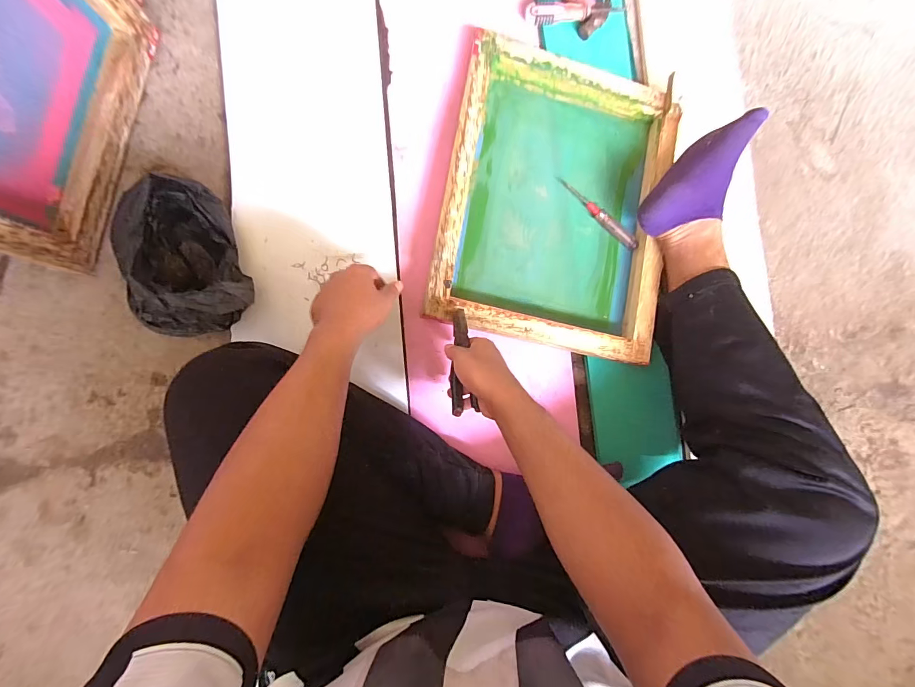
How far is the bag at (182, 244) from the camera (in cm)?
51.6
